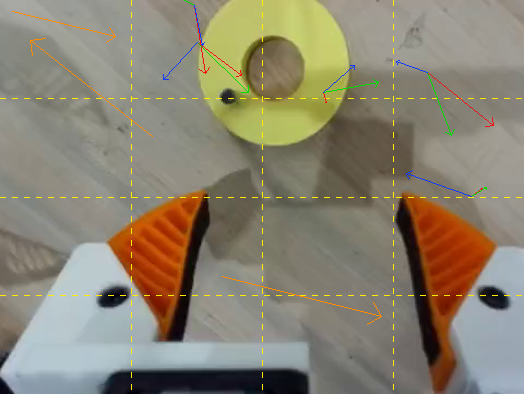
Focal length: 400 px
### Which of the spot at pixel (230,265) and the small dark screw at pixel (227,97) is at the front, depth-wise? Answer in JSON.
{"estimate": "small dark screw at pixel (227,97)"}

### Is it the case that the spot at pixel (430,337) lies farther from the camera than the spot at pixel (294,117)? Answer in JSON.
{"estimate": false}

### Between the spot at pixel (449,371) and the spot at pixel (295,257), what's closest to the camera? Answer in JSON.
{"estimate": "spot at pixel (449,371)"}

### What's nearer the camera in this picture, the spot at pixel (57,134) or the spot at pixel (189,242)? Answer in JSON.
{"estimate": "spot at pixel (189,242)"}

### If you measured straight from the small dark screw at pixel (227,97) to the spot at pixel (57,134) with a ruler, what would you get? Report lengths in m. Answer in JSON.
{"estimate_m": 0.126}

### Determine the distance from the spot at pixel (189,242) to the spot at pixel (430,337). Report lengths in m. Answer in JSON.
{"estimate_m": 0.107}

